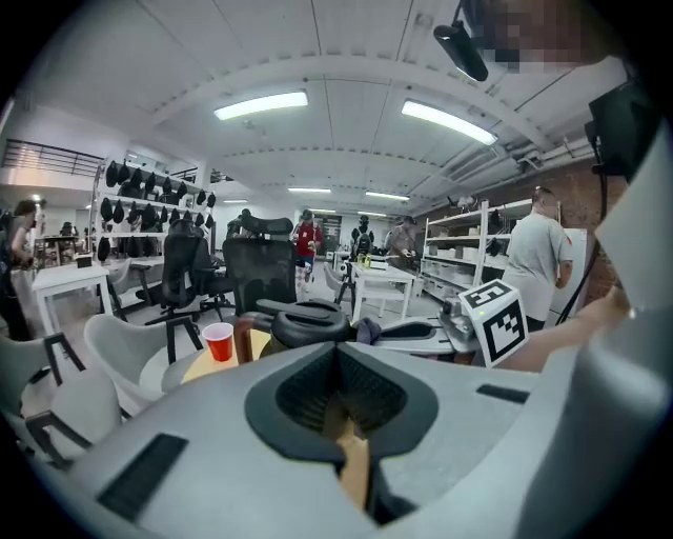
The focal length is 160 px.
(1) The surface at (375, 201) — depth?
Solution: 503 centimeters
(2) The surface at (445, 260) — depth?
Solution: 331 centimeters
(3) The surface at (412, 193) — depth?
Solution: 446 centimeters
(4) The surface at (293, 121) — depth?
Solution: 199 centimeters
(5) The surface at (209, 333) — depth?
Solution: 31 centimeters
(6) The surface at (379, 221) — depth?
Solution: 538 centimeters
